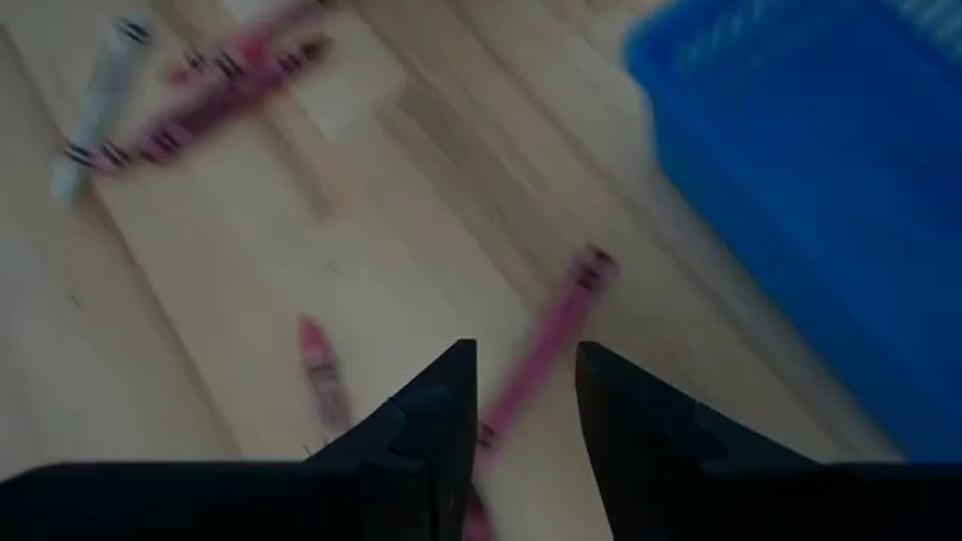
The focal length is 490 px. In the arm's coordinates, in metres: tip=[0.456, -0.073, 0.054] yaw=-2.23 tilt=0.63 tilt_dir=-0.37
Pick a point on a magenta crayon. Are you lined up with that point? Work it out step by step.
Magenta crayon: pixel (549, 338)
Spot straight below the gripper: (550, 368)
Error right in the picture ≈ 0.000 m
Error up in the picture ≈ 0.009 m
Picture right, in the arm's axes = (cos(yaw), sin(yaw)) = (cos(-2.23), sin(-2.23)) = (-0.612, -0.790)
Picture up, in the arm's axes = (-sin(yaw), cos(yaw)) = (0.790, -0.612)
Move = error right × picture right + error up × picture up = 0.000 × (-0.612, -0.790) + 0.009 × (0.790, -0.612) = (0.007, -0.006) m
Goal = tip + move = (0.456, -0.073) + (0.007, -0.006) = (0.463, -0.079) m
Length of the move = √(0.007² + (-0.006)²) = 0.009 m
Lined up (within 0.02 m)? 0.009 < 0.02, so yes
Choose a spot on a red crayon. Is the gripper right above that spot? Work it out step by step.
Red crayon: pixel (323, 368)
Spot straight below the gripper: (550, 368)
Error right in the picture ≈ -0.079 m
Error up in the picture ≈ -0.001 m
Picture right, in the arm's axes = (cos(yaw), sin(yaw)) = (cos(-2.23), sin(-2.23)) = (-0.612, -0.790)
Picture up, in the arm's axes = (-sin(yaw), cos(yaw)) = (0.790, -0.612)
Move = error right × picture right + error up × picture up = -0.079 × (-0.612, -0.790) + (-0.001) × (0.790, -0.612) = (0.048, 0.063) m
Goal = tip + move = (0.456, -0.073) + (0.048, 0.063) = (0.504, -0.010) m
Length of the move = √(0.048² + 0.063²) = 0.079 m
Lined up (within 0.02 m)? 0.079 ≥ 0.02, so no
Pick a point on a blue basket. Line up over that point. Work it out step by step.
Blue basket: pixel (827, 167)
Spot straight below the gripper: (550, 368)
Error right in the picture ≈ 0.092 m
Error up in the picture ≈ 0.064 m
Picture right, in the arm's axes = (cos(yaw), sin(yaw)) = (cos(-2.23), sin(-2.23)) = (-0.612, -0.790)
Picture up, in the arm's axes = (-sin(yaw), cos(yaw)) = (0.790, -0.612)
Move = error right × picture right + error up × picture up = 0.092 × (-0.612, -0.790) + 0.064 × (0.790, -0.612) = (-0.006, -0.112) m
Goal = tip + move = (0.456, -0.073) + (-0.006, -0.112) = (0.450, -0.185) m
Length of the move = √((-0.006)² + (-0.112)²) = 0.112 m
Lined up before the move (within 0.02 m)? 0.112 ≥ 0.02, so no
